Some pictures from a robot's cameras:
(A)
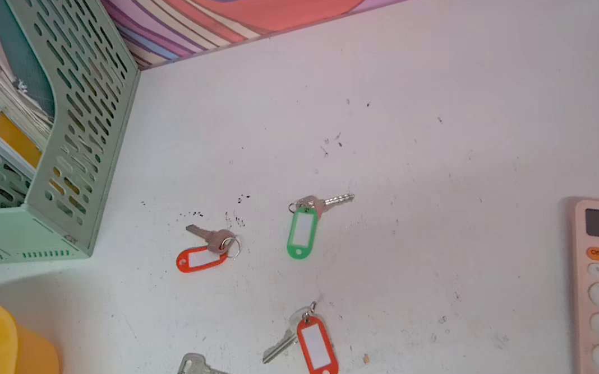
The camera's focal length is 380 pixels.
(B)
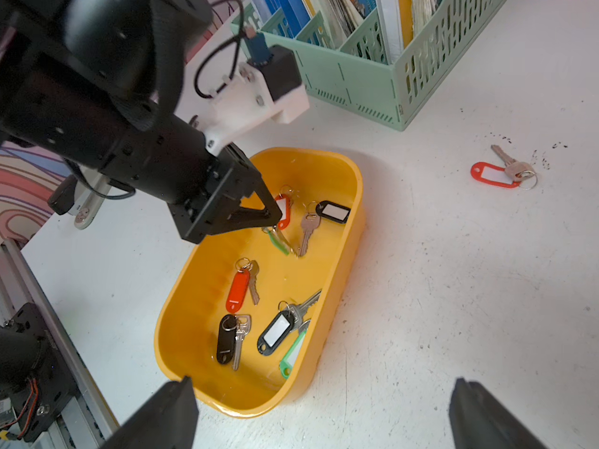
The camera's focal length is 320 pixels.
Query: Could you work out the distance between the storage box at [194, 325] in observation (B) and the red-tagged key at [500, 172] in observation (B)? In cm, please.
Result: That's roughly 36.4 centimetres.
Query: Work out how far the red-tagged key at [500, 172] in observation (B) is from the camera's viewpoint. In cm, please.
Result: 31.7 centimetres or so.
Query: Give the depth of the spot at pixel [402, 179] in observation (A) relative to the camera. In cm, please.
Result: That's 36.1 centimetres.
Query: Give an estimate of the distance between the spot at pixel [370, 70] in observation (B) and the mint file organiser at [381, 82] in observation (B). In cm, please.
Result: Somewhere around 1.7 centimetres.
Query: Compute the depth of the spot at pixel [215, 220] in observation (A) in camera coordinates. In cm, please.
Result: 36.6 centimetres.
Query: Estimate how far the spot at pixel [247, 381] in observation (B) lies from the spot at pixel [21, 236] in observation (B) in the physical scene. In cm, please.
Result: The distance is about 61.5 centimetres.
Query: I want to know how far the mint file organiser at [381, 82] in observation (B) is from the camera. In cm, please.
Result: That's 35.4 centimetres.
